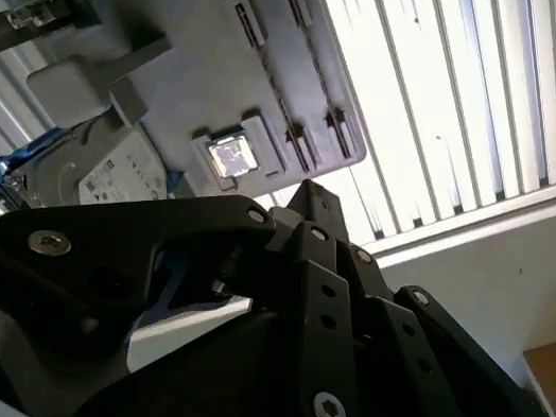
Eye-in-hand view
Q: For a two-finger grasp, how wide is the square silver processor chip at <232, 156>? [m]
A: 0.035 m
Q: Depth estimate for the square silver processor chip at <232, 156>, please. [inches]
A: 14.0 in
